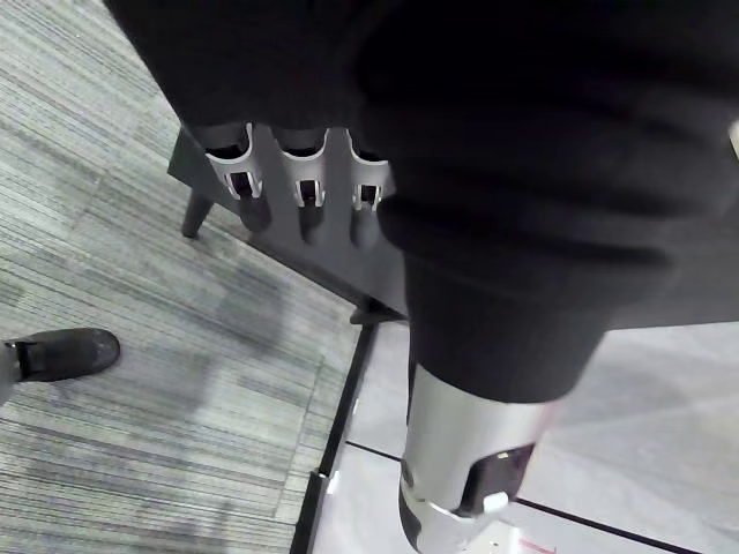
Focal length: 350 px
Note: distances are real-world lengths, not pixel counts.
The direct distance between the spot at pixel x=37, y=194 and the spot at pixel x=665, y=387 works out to 33.4 inches.
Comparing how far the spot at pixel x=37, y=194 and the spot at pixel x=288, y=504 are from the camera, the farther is the spot at pixel x=288, y=504.
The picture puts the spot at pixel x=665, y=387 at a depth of 14.2 inches.
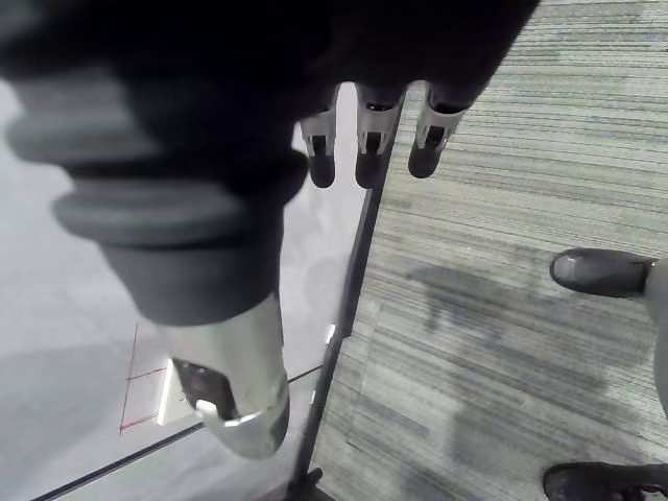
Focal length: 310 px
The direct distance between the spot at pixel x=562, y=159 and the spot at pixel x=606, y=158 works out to 2.3 inches.
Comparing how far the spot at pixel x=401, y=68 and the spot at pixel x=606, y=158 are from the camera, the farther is the spot at pixel x=606, y=158.
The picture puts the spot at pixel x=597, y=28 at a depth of 19.0 inches.
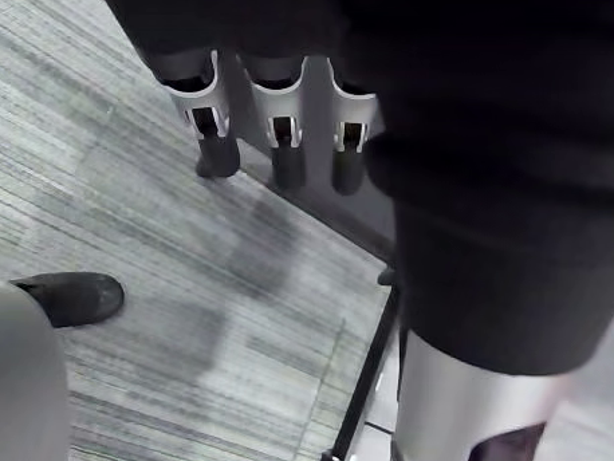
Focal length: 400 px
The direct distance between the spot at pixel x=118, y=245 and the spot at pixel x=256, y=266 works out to 7.9 inches.
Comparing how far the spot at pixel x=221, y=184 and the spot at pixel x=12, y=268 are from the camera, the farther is the spot at pixel x=221, y=184.
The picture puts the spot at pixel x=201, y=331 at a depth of 25.3 inches.
